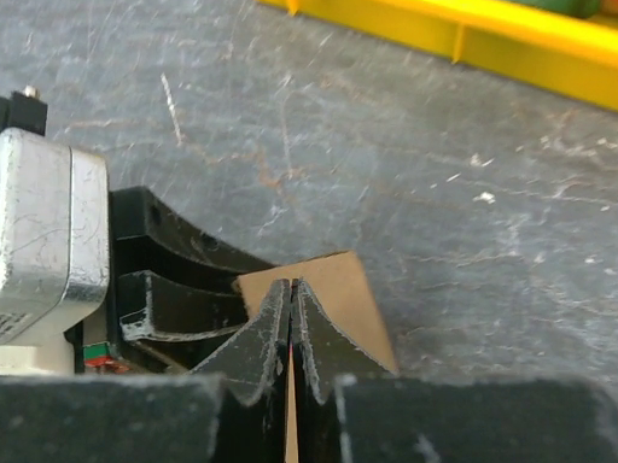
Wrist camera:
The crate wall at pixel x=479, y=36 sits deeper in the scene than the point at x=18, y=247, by 0.185 m.
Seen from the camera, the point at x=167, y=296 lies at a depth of 0.156 m.
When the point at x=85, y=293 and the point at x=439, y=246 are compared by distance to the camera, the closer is the point at x=85, y=293.
